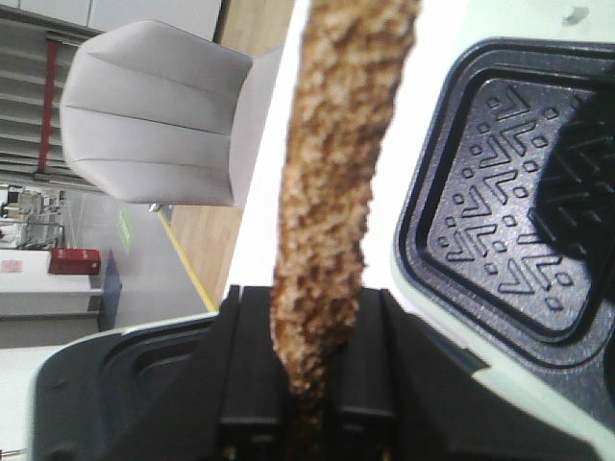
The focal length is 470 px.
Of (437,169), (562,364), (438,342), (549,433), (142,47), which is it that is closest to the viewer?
(549,433)

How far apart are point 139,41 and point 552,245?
4.060 ft

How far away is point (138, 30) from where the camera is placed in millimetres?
1215

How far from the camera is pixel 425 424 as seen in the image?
71 millimetres

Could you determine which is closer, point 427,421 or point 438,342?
point 427,421

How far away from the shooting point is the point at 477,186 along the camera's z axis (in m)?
0.24

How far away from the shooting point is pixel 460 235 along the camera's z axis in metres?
0.24

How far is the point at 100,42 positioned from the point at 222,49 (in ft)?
1.04

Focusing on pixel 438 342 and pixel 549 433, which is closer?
pixel 549 433

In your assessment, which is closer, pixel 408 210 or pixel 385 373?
pixel 385 373

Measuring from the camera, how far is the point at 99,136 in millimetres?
1299

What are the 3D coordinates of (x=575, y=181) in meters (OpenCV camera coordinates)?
(0.111, -0.011, 0.198)

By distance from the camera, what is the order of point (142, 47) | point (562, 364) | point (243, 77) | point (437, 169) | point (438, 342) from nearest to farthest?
1. point (562, 364)
2. point (438, 342)
3. point (437, 169)
4. point (142, 47)
5. point (243, 77)

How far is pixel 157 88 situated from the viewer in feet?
4.33

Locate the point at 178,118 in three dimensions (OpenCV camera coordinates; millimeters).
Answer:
(-379, -264, 1377)

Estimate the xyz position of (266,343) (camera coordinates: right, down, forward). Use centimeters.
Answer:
(-0.8, 2.6, 9.1)

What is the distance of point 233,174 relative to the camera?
1411mm

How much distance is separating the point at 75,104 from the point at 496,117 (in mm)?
1320

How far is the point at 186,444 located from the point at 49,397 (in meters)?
0.13

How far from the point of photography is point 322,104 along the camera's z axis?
0.07 m

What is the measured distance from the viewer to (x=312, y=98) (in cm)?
7.2

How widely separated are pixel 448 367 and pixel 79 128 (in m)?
1.40

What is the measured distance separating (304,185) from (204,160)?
1.36 metres
